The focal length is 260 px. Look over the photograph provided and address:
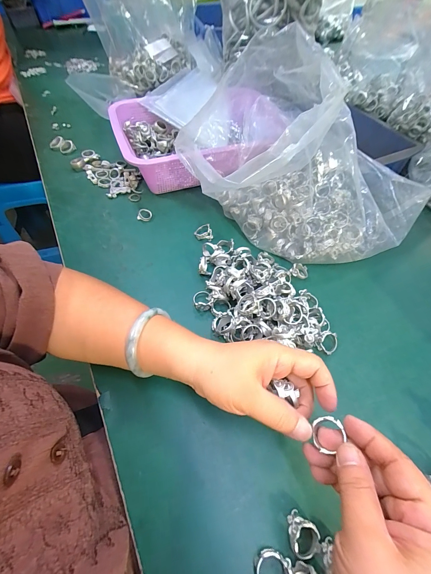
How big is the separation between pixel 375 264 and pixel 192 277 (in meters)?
0.273

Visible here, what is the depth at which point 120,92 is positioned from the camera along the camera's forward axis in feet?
1.947

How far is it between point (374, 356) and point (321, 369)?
0.458 ft

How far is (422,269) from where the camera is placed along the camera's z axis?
387 millimetres

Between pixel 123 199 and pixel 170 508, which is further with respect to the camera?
pixel 123 199

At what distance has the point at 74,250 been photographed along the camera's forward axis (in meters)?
0.386

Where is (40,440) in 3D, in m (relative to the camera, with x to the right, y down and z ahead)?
(-0.119, 0.105, 0.176)

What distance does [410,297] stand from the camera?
35.7 cm

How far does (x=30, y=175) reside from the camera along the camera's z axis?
0.849 metres

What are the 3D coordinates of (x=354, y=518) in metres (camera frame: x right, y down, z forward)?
(0.080, 0.132, 0.148)

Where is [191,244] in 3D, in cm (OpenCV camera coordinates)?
(-3.7, -6.5, 39.7)

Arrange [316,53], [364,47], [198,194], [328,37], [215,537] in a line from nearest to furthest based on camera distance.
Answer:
1. [215,537]
2. [316,53]
3. [198,194]
4. [364,47]
5. [328,37]

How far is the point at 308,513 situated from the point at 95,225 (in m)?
0.443

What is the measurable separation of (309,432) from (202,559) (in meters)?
0.139

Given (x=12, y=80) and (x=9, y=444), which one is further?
(x=12, y=80)

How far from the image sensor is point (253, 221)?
1.261 feet

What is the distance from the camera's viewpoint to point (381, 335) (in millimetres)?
321

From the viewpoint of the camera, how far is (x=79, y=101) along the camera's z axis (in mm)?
580

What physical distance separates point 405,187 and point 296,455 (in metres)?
0.398

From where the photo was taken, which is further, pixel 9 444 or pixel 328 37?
pixel 328 37

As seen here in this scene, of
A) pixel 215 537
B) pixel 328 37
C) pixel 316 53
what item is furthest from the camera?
pixel 328 37

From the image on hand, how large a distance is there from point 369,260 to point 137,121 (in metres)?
0.475

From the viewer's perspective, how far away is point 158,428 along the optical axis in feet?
0.852
